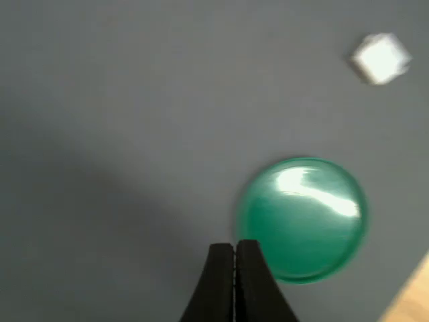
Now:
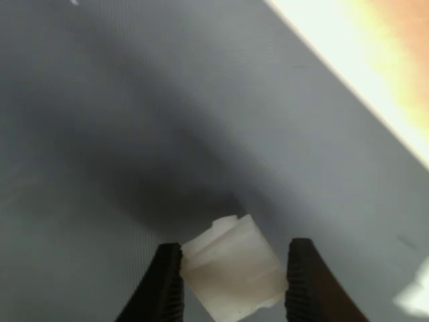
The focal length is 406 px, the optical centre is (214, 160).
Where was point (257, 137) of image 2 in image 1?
[398, 9]
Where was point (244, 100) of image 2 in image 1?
out of view
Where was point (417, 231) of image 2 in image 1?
out of view
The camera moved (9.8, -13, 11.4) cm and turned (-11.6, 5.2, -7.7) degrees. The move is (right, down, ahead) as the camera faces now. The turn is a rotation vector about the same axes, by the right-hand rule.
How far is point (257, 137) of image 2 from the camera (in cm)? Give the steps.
In image 1: (398, 9)
Lens distortion: small
Corrected for the turn = (398, 9) rotated by (11.6, -5.2, 7.7) degrees = (395, -58)
Shift in y = -58 - 137 = -195 px
Pixels from centre = -58 - 160 = -218 px
Depth = (focal length × move down - pixels from centre × move ahead) / shift = (406 × (-13) - (-218) × 11.4) / (-195) = (-5278 - (-2485.2)) / (-195) = -2792.8 / (-195) = 14.3 cm
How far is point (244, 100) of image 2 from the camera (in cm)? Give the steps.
In image 1: out of view, so can't triangulate
Depth ≈ 13.9 cm
